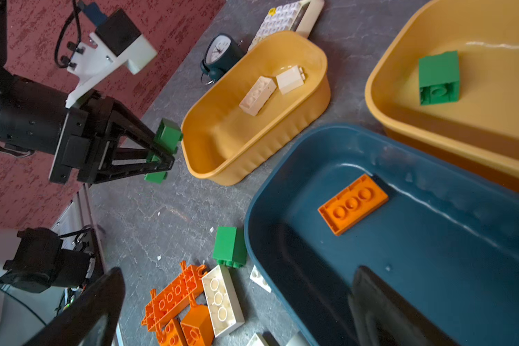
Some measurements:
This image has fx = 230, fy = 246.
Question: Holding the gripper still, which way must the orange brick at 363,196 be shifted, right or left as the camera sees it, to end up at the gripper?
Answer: left

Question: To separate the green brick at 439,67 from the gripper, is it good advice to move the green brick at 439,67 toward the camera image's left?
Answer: no

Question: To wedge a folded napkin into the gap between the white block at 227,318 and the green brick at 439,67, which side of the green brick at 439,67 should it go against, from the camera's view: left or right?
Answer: left

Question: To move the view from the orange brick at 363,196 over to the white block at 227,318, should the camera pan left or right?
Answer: left

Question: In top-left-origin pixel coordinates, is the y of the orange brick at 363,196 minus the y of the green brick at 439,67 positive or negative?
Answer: positive

